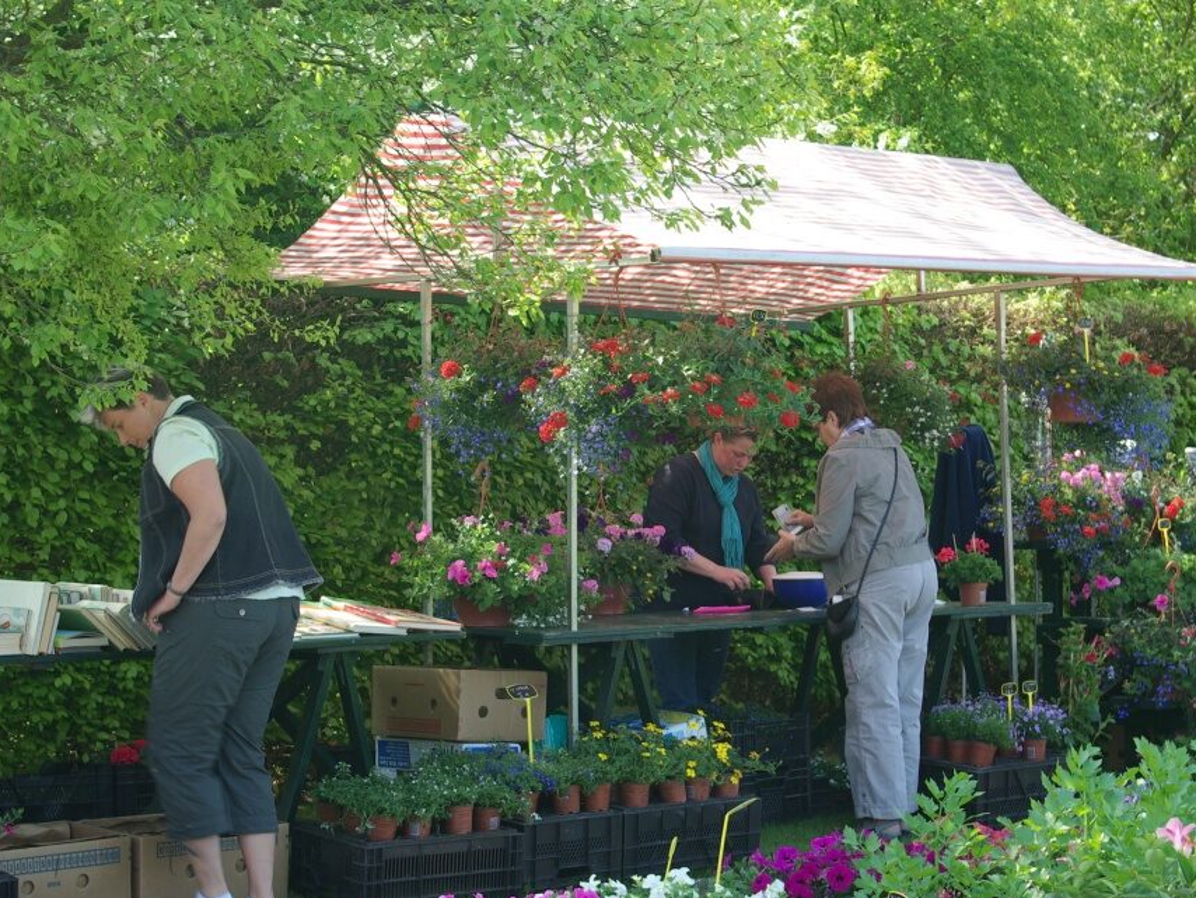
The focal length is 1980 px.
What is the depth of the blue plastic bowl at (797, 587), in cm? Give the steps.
Opposite edges: (773, 590), (827, 590)
Actual size: about 24.3 cm
Size in the image = 827 - 773 = 54 px
Distance from the camera = focal length * actual size / size in the image = 1980 * 24.3 / 54 = 891.0 cm
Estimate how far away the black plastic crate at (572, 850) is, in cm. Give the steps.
Opposite edges: (523, 849), (623, 849)
Actual size: about 36.9 cm
Size in the image = 623 - 523 = 100 px
Distance from the camera = focal length * actual size / size in the image = 1980 * 36.9 / 100 = 730.6 cm
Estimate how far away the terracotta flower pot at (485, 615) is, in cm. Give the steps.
Opposite edges: (453, 607), (510, 621)
Actual size: about 23.1 cm
Size in the image = sqrt((510 - 453)^2 + (621 - 607)^2) = 59 px
Distance from the camera = focal length * actual size / size in the image = 1980 * 23.1 / 59 = 775.2 cm
